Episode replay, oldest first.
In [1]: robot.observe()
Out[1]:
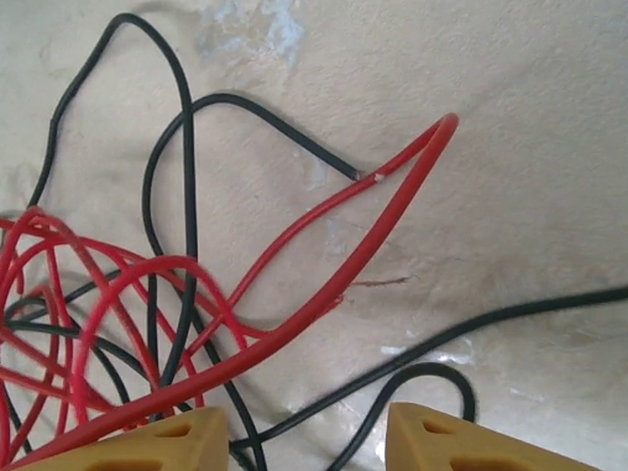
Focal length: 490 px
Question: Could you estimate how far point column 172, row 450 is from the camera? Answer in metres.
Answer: Approximately 0.072 m

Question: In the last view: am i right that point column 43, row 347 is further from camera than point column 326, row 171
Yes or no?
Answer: Yes

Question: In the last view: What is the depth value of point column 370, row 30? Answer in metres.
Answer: Approximately 0.141 m

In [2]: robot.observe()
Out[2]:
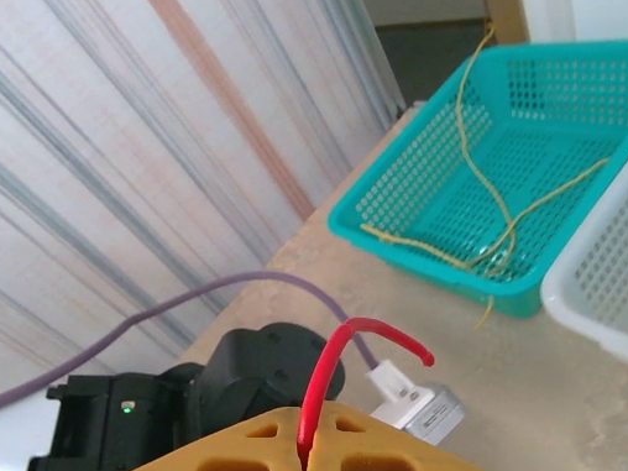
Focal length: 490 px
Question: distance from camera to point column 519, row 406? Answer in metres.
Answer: Approximately 0.439 m

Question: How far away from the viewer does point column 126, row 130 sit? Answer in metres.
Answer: Approximately 0.647 m

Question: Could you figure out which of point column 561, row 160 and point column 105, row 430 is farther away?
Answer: Point column 561, row 160

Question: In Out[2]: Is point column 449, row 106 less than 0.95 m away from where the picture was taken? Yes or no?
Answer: Yes

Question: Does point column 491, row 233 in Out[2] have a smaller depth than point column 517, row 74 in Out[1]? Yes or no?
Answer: No

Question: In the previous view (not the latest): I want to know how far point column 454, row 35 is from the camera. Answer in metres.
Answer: Approximately 0.130 m

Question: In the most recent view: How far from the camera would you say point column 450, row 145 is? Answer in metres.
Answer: Approximately 0.665 m

